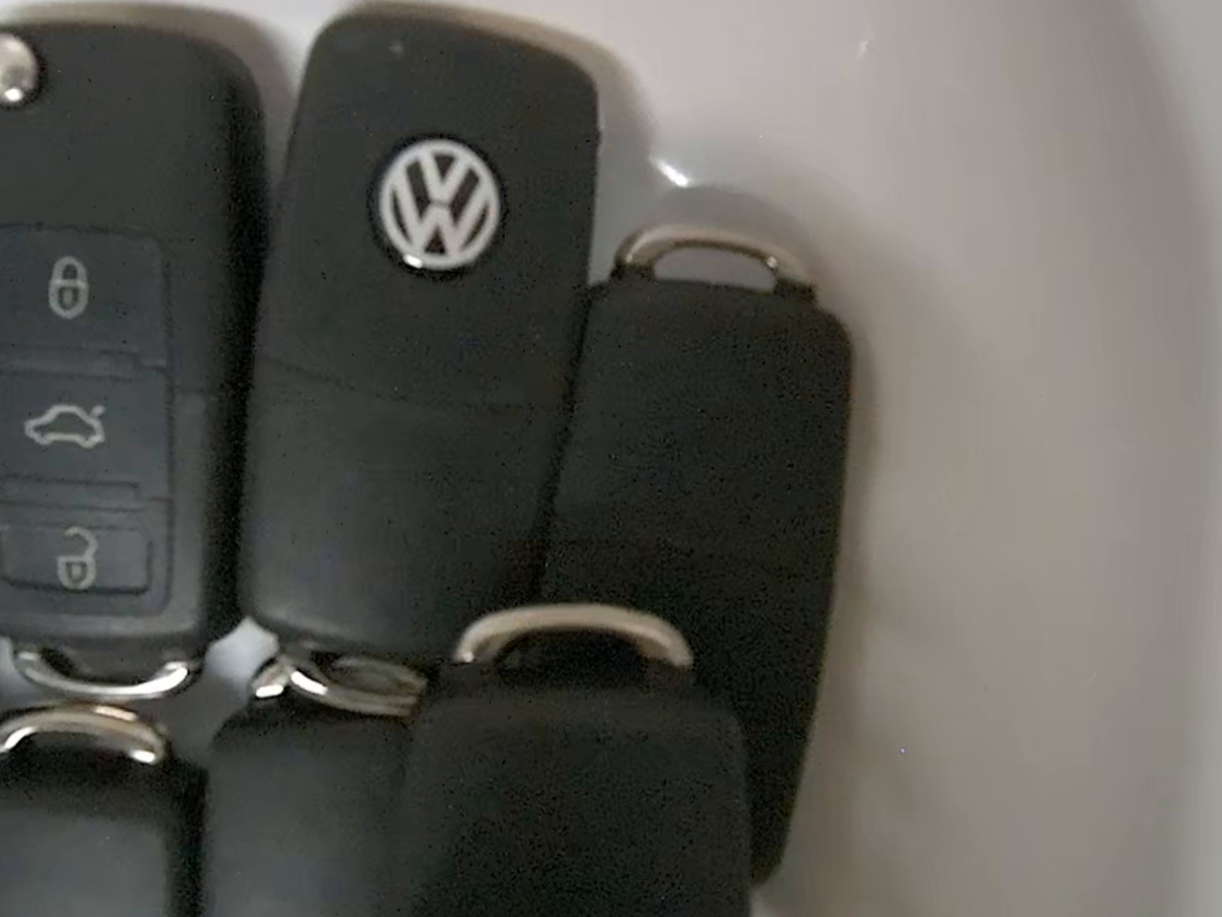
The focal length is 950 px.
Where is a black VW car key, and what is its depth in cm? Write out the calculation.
Pixel: (415, 344)
Endpoints: (258, 317), (571, 362)
Span in the image = √((571 − 258)² + (362 − 317)²) = 316 px
Physical span ≈ 3.2 cm
Distance from the camera = focal length × physical span ÷ span in the image = 950 × 3.2 ÷ 316 = 9.6 cm
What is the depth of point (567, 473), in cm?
10.1
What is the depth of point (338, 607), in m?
0.10
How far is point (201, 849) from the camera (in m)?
0.11
